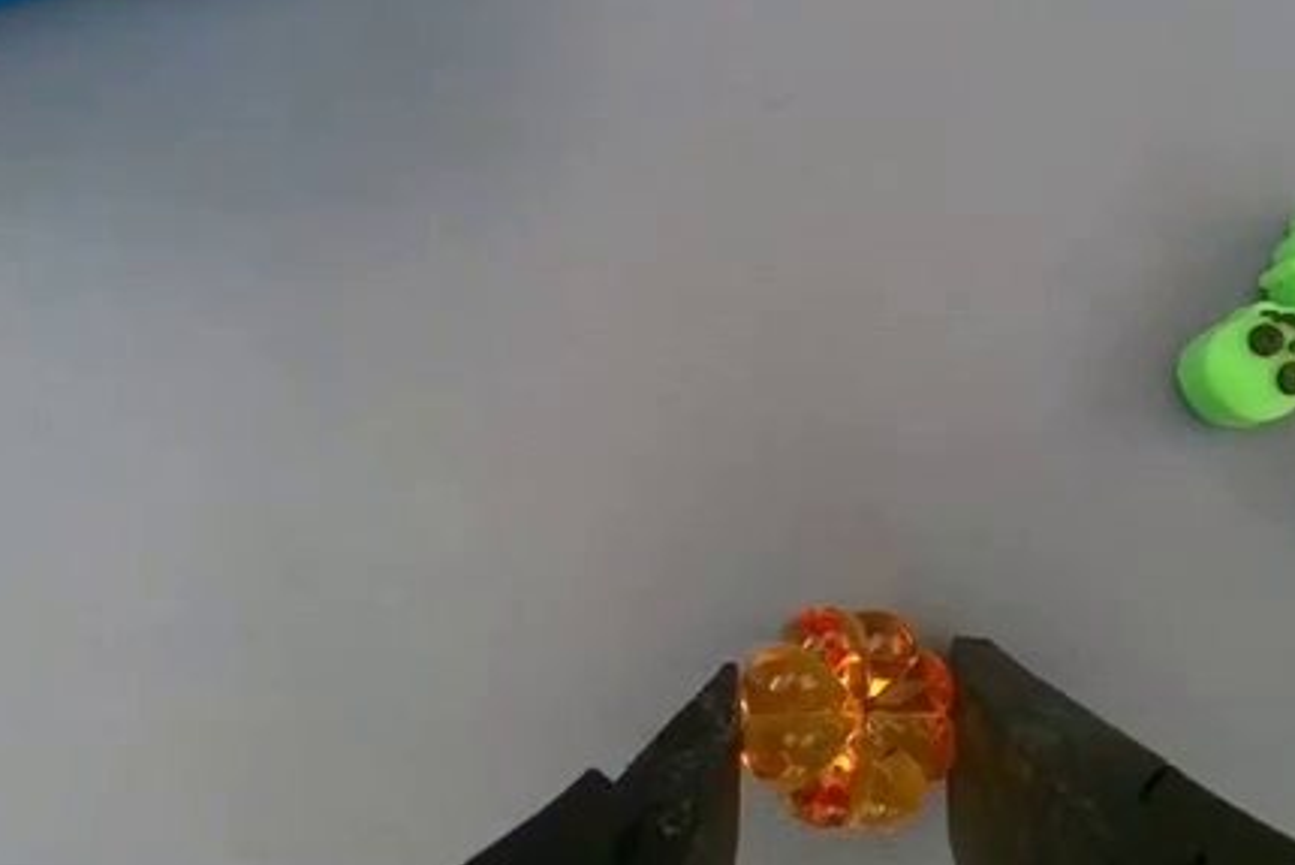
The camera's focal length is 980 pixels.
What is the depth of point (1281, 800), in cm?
10.4
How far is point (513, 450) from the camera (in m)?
0.11
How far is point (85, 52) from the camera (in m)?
0.12
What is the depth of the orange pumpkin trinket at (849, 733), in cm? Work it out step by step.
Actual size: about 2.2 cm
Edges: (849, 610), (849, 827)
Apparent size = 827 - 610 = 217 px
Distance from the camera = focal length * actual size / apparent size = 980 * 2.2 / 217 = 9.9 cm
